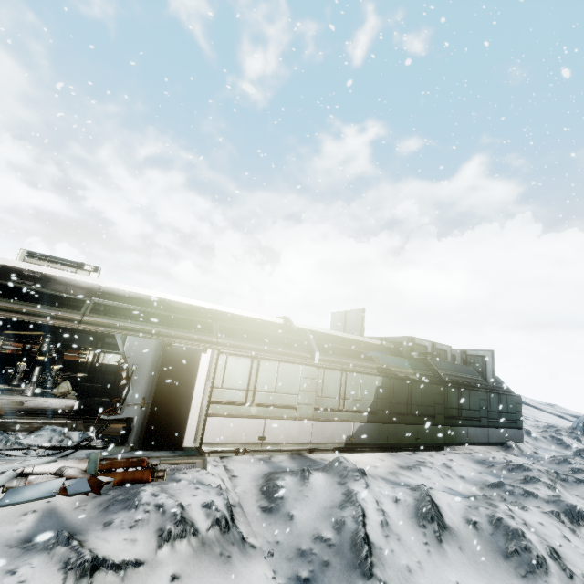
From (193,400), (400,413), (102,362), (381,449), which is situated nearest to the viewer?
(193,400)

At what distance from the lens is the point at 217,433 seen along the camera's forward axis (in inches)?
328

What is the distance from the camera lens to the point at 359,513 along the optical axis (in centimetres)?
600

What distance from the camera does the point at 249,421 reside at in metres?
8.83

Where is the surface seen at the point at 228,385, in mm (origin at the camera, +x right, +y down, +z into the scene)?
(-1882, 2775, 8664)

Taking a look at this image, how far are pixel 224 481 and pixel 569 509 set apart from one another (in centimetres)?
980

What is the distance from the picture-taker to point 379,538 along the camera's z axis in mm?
5664

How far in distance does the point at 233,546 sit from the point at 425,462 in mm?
8193

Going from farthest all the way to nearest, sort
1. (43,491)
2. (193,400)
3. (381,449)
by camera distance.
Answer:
(381,449) → (193,400) → (43,491)

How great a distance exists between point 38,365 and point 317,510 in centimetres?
1226

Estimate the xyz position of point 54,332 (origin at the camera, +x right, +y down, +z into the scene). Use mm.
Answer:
(-10513, 1796, 12914)

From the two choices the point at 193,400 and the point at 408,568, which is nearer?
the point at 408,568

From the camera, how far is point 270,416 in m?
9.18

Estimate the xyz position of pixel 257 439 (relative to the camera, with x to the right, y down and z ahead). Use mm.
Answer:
(-1039, 4475, 8867)

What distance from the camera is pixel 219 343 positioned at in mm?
9164

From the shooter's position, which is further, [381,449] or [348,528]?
[381,449]

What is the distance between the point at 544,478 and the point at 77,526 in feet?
46.1

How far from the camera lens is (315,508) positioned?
6.31 metres

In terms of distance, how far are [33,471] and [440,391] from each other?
46.5ft

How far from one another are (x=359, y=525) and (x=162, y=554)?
3.58 metres

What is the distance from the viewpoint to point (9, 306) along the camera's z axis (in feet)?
22.7

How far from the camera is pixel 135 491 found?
16.5 feet

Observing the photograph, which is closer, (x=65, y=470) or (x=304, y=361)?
(x=65, y=470)
